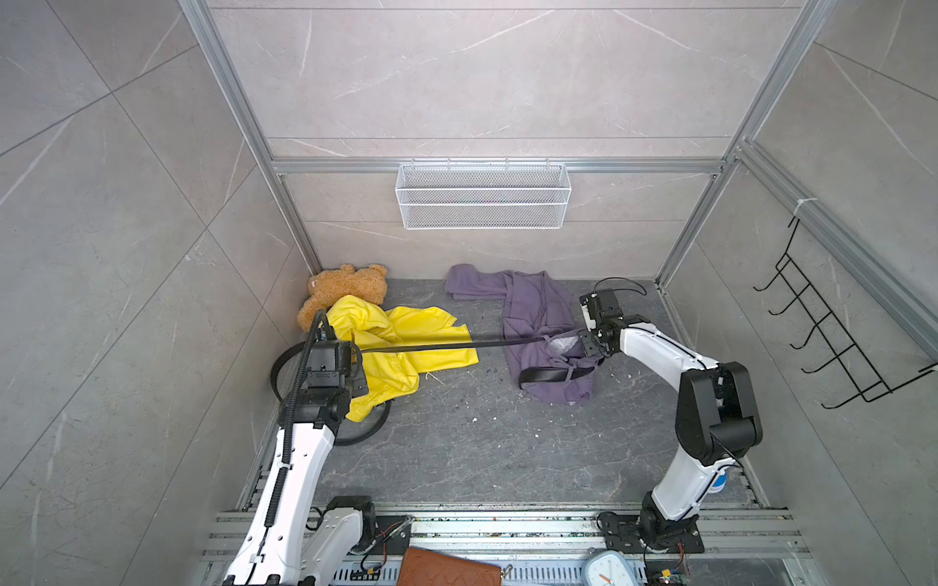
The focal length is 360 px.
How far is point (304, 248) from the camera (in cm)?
111.8
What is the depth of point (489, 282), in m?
1.207
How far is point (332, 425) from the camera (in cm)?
51.5
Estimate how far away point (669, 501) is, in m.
0.627
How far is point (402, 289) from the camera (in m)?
1.209
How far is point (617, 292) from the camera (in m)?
1.208
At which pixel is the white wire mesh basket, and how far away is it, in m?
(438, 203), 0.951 m
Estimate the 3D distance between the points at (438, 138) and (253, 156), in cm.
46.2
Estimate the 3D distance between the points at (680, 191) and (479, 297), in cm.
66.3
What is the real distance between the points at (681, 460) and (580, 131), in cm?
75.6
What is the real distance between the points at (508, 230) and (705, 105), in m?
0.563
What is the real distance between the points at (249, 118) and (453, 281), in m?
0.675
